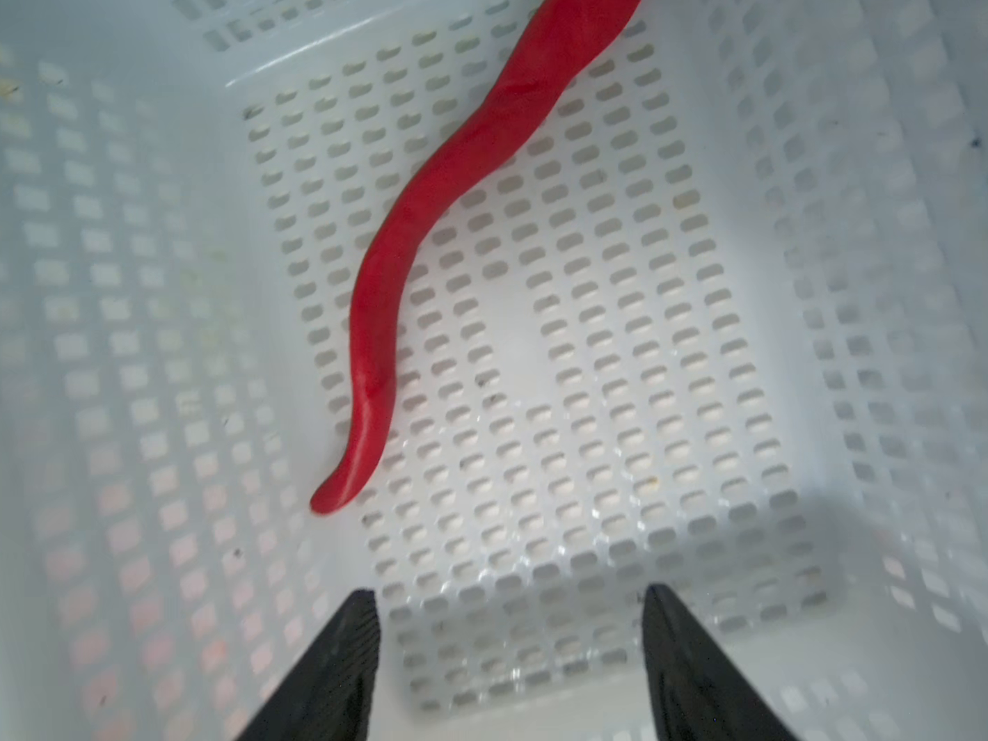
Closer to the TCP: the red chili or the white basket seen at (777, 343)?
That's the white basket.
